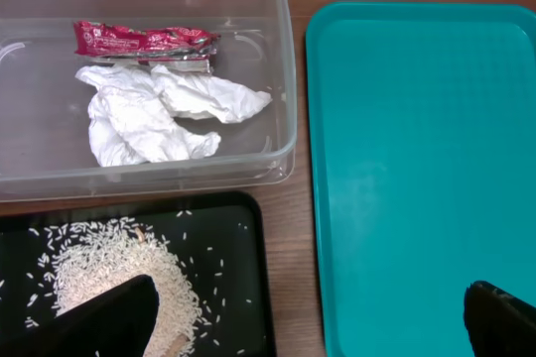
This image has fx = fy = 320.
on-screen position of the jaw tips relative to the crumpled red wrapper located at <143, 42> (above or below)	Below.
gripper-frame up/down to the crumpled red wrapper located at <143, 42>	56 mm up.
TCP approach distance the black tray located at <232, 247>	189 mm.
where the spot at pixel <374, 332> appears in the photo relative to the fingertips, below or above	Below.
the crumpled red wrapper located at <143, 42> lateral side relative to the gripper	Left.
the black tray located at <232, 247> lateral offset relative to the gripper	79 mm to the left.
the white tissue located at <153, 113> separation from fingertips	257 mm.
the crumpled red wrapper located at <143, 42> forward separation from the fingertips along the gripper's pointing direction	257 mm.
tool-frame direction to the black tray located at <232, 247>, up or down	Down.
